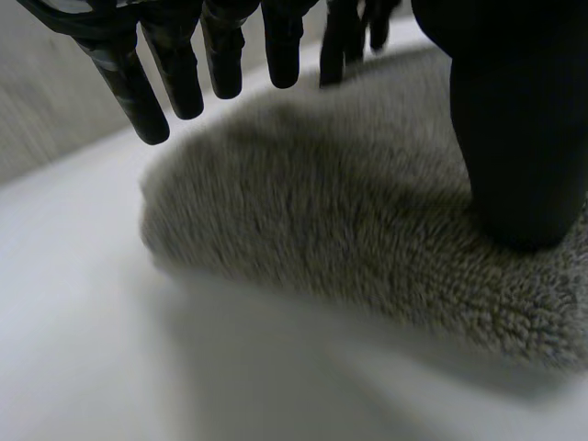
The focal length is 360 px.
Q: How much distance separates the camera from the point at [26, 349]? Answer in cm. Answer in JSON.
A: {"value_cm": 16.9}
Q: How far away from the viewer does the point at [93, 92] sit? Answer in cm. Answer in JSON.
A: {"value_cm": 58.6}
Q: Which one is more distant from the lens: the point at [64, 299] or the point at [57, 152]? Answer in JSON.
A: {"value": "point at [57, 152]"}
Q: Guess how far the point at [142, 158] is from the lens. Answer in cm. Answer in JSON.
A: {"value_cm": 39.8}
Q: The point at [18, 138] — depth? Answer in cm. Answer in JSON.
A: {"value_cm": 53.5}
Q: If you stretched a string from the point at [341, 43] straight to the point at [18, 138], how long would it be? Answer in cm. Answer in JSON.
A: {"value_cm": 55.6}
